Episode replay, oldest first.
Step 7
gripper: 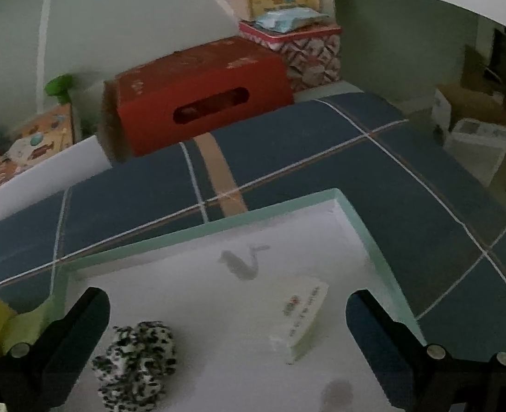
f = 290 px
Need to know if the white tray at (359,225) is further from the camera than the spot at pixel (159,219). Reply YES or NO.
NO.

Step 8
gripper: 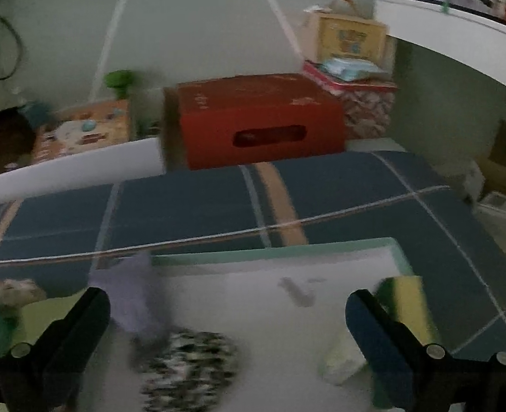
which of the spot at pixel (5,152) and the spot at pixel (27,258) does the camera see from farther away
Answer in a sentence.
That would be the spot at pixel (5,152).

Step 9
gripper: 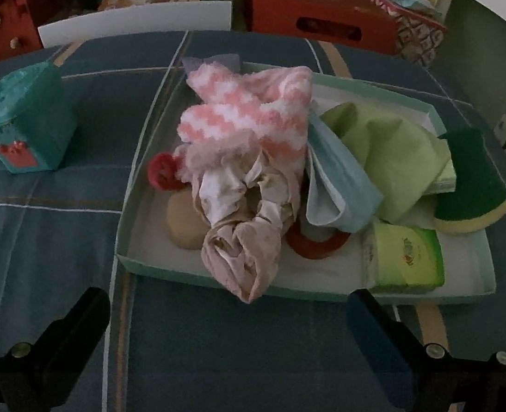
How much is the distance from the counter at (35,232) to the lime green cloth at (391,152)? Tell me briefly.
Looks like 30.2 cm.

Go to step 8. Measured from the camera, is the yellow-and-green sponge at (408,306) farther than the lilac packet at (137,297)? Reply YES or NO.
NO.

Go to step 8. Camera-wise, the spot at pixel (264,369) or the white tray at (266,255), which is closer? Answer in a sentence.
The spot at pixel (264,369) is closest.

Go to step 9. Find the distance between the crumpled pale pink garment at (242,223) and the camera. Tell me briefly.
15.7 cm or so.

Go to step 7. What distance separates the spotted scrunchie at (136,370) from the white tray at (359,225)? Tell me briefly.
Estimated: 21.6 cm.

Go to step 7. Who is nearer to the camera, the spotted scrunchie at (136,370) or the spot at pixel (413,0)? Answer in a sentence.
The spotted scrunchie at (136,370) is closer to the camera.

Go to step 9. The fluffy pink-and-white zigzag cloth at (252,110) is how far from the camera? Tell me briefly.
Looks like 17.1 cm.

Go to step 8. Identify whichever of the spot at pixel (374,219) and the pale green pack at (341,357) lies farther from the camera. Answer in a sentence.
The spot at pixel (374,219) is the farther one.

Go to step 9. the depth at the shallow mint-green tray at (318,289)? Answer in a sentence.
The shallow mint-green tray at (318,289) sits about 18.6 cm away.

